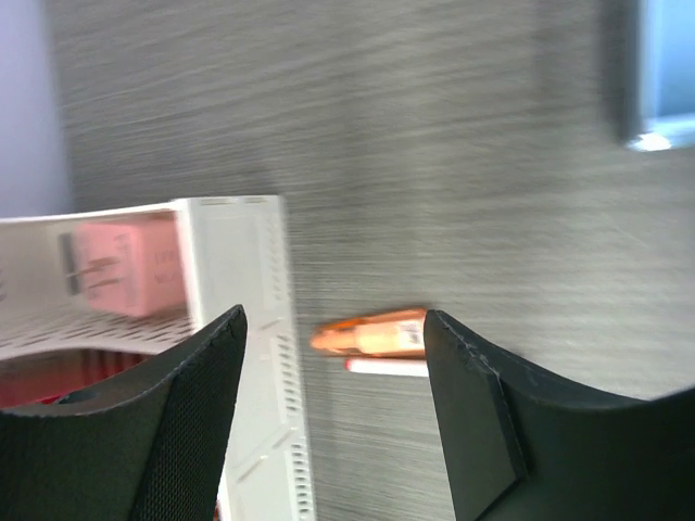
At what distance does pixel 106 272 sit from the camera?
0.911ft

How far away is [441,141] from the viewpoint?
0.242 metres

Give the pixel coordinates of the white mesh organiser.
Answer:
(234,250)

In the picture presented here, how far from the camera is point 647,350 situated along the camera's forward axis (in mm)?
216

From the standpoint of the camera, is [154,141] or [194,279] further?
[154,141]

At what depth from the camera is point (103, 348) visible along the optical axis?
0.255 metres

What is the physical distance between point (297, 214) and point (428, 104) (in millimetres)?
109

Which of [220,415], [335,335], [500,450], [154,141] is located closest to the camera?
[500,450]

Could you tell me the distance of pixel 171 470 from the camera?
0.269 ft

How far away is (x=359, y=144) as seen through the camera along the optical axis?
262mm

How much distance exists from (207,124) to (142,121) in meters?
0.066

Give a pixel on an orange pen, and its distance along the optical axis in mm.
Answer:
[375,333], 263 mm

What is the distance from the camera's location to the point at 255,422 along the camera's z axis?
0.856ft

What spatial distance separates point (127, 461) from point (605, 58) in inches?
9.74

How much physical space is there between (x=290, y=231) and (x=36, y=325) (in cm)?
20.8

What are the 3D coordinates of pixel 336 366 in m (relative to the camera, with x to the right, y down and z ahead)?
(-0.009, 0.071, 0.294)

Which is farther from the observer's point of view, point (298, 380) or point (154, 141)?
point (154, 141)

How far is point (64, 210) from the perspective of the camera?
1.269 ft

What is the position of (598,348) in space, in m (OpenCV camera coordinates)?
(0.133, 0.046, 0.225)
